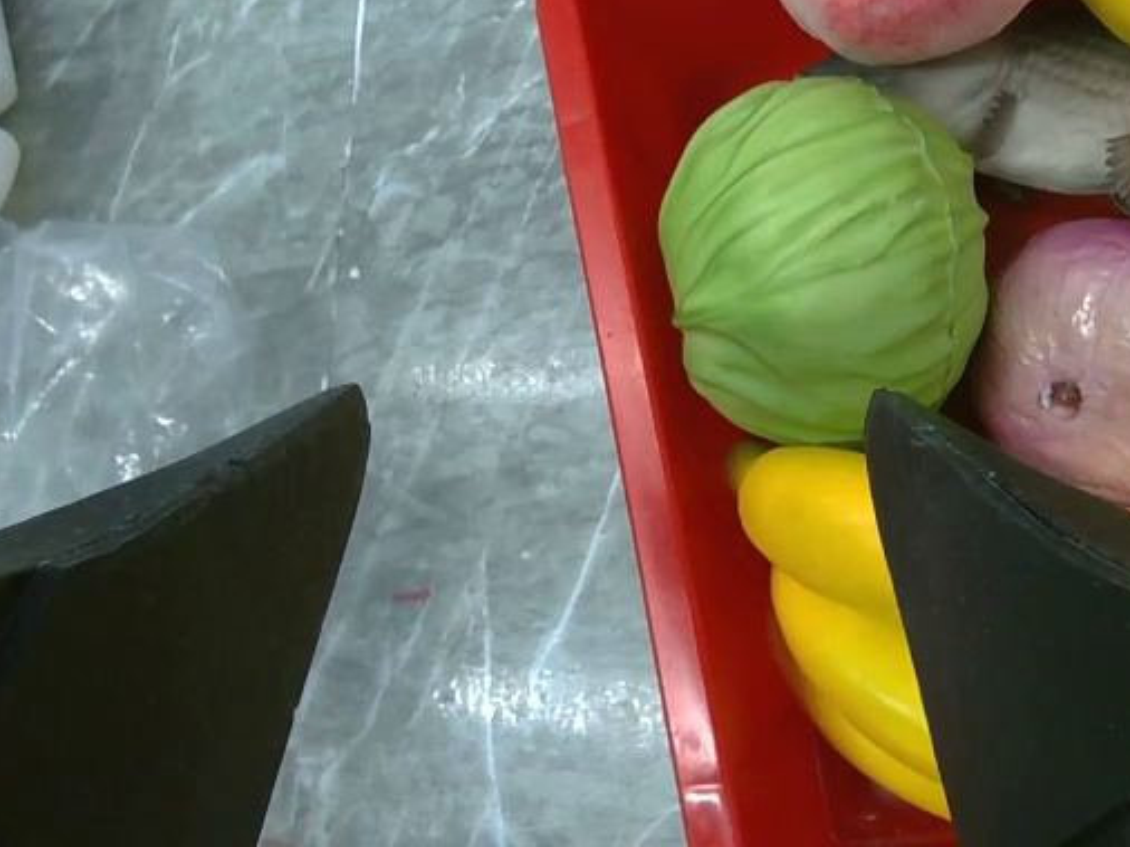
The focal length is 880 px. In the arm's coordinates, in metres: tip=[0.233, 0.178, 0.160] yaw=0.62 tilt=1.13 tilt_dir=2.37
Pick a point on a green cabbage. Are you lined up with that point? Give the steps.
Green cabbage: pixel (820, 215)
Going straight down, the gripper lands at: (756, 448)
Offset right in the image ≈ 0.028 m
Offset up in the image ≈ 0.048 m
Image right, in the arm's axes = (cos(yaw), sin(yaw)) = (cos(0.62), sin(0.62)) = (0.814, 0.581)
Image up, in the arm's axes = (-sin(yaw), cos(yaw)) = (-0.581, 0.814)
Move = offset right × image right + offset up × image up = 0.028 × (0.814, 0.581) + 0.048 × (-0.581, 0.814) = (-0.005, 0.055) m
Target = tip + move = (0.233, 0.178) + (-0.005, 0.055) = (0.228, 0.233) m
Length of the move = √((-0.005)² + 0.055²) = 0.055 m
Lined up (within 0.02 m)? 0.055 ≥ 0.02, so no
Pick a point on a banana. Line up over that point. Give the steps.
Banana: pixel (807, 501)
Going straight down, the gripper lands at: (756, 448)
Offset right in the image ≈ 0.019 m
Offset up in the image ≈ -0.013 m
Image right, in the arm's axes = (cos(yaw), sin(yaw)) = (cos(0.62), sin(0.62)) = (0.814, 0.581)
Image up, in the arm's axes = (-sin(yaw), cos(yaw)) = (-0.581, 0.814)
Move = offset right × image right + offset up × image up = 0.019 × (0.814, 0.581) + (-0.013) × (-0.581, 0.814) = (0.023, 0.000) m
Target = tip + move = (0.233, 0.178) + (0.023, 0.000) = (0.256, 0.178) m
Length of the move = √(0.023² + 0.000²) = 0.023 m
Lined up before the move (within 0.02 m)? 0.023 ≥ 0.02, so no
